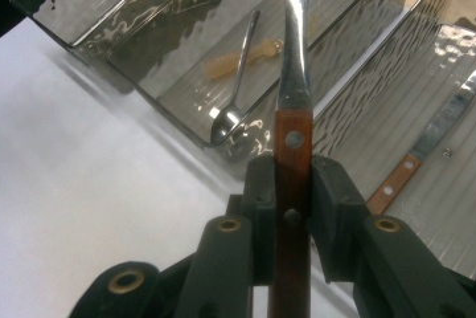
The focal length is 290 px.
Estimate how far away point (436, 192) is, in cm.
22.5
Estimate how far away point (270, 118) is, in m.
0.225
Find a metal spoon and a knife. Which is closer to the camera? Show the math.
Metal spoon: at (229, 117), depth ≈ 28.8 cm
Knife: at (288, 290), depth ≈ 8.7 cm
Depths: 8.7 < 28.8
Closer: knife
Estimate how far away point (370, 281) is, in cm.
6.3
